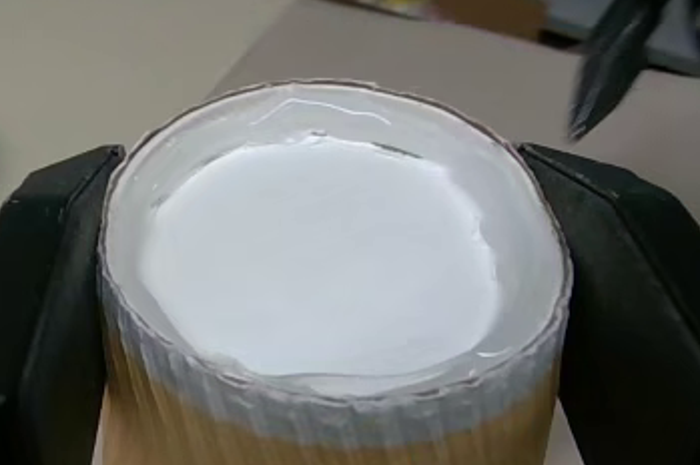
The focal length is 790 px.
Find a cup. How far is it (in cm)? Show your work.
Position in the image: (327, 321)
Opposite edges: (107, 339), (562, 339)
Apparent span = 562 - 107 = 455 px
Real span ≈ 4.5 cm
Distance = focal length * real span / apparent span = 790 * 4.5 / 455 = 7.8 cm
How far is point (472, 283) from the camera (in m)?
0.081
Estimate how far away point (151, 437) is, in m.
0.078
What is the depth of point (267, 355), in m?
0.074
